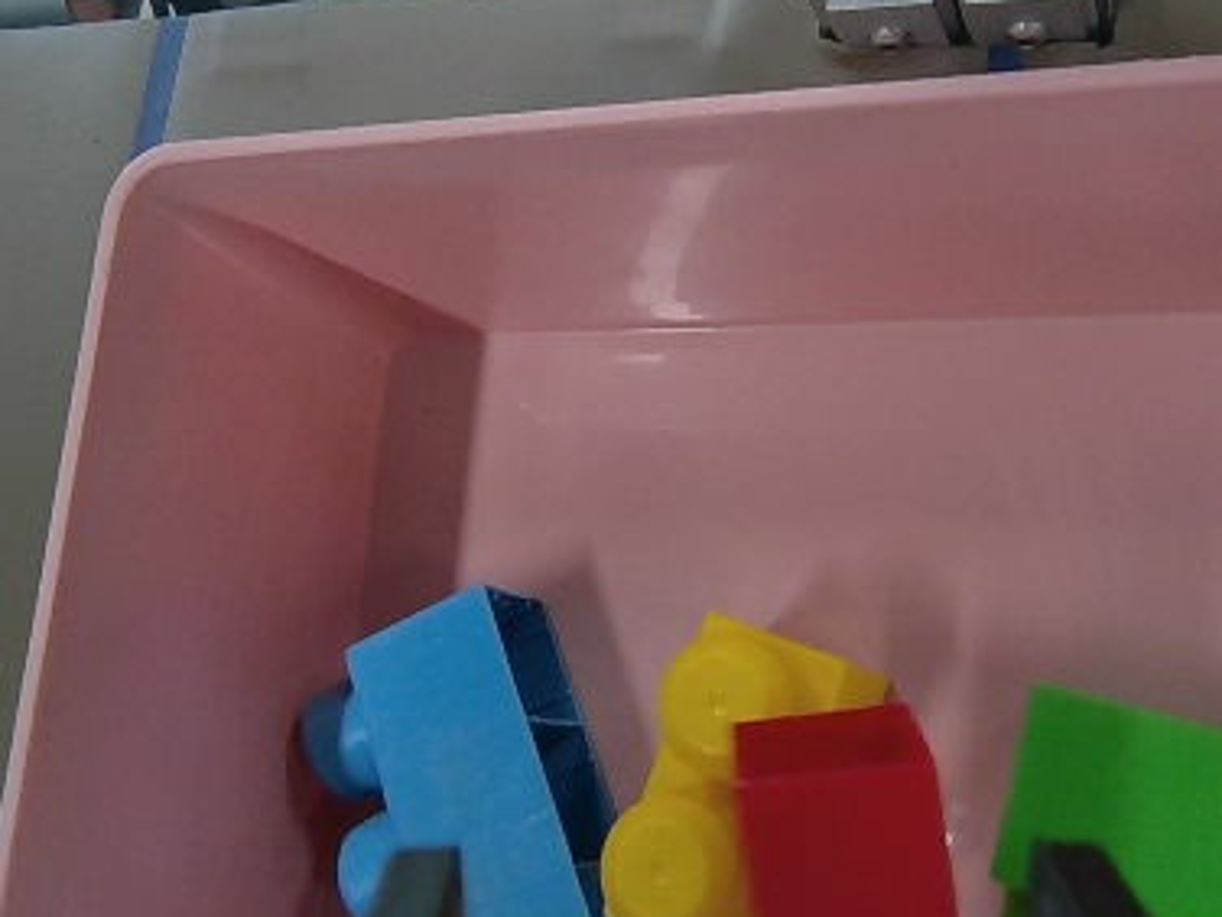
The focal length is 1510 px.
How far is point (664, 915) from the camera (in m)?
0.277
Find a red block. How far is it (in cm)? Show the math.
Position in the image: (843, 840)
Edges: (756, 916), (949, 889)
Span in the image = √((949 − 756)² + (916 − 889)²) = 195 px
True span ≈ 3.0 cm
Distance = focal length × true span ÷ span in the image = 1510 × 3.0 ÷ 195 = 23.2 cm
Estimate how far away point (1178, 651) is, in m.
0.310
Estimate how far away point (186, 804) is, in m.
0.319
